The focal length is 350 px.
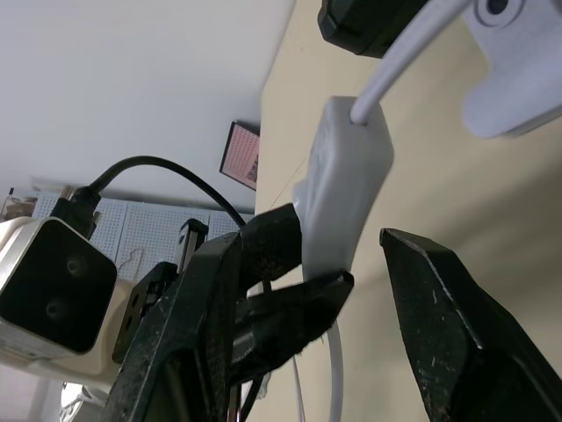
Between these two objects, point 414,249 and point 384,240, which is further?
point 384,240

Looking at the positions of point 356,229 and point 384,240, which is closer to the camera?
point 356,229

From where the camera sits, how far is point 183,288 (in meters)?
0.068

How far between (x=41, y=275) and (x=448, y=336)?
0.433ft

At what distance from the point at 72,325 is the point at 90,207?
5.8 centimetres

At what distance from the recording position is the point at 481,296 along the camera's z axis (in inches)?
2.57

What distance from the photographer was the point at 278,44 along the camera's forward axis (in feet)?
2.141

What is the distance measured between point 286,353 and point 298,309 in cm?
1.6

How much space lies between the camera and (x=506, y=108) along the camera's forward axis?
0.460 feet

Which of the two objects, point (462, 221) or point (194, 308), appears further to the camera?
point (462, 221)

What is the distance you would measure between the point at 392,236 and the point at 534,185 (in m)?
0.087

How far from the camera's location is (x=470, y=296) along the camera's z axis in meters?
0.065

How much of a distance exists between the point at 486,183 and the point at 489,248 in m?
0.032

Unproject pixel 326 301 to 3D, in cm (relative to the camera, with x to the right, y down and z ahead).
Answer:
(1.3, 2.4, 9.2)

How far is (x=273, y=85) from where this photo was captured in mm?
672

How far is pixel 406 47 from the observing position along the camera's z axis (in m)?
0.065

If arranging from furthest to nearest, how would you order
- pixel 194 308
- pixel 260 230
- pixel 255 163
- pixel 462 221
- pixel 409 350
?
pixel 255 163 > pixel 462 221 > pixel 260 230 > pixel 409 350 > pixel 194 308

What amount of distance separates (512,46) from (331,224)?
0.112 metres

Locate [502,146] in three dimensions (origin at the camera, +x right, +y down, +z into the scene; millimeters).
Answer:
(105, -30, 160)

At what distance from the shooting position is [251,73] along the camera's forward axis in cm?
71.8

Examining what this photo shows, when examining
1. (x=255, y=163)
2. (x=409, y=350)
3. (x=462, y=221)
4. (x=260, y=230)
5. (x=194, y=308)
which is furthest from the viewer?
(x=255, y=163)

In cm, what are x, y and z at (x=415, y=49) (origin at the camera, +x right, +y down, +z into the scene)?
(2.6, -3.0, 6.4)

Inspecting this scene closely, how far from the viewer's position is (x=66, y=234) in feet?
0.446
